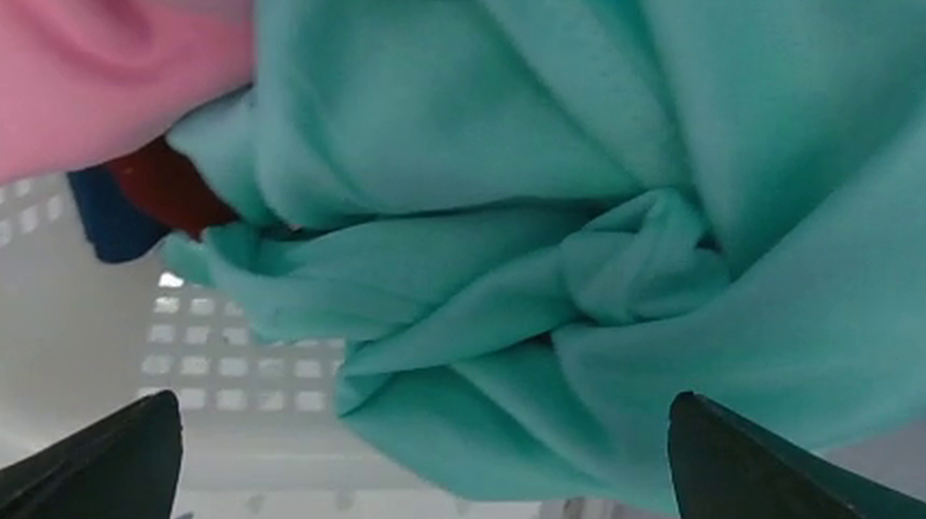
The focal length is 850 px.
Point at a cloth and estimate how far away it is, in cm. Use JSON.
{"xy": [119, 233], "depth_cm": 24.3}
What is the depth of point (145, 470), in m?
0.129
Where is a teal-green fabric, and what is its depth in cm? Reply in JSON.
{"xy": [616, 125], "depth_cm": 15.4}
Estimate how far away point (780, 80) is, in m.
0.144
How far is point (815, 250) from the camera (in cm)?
15.1
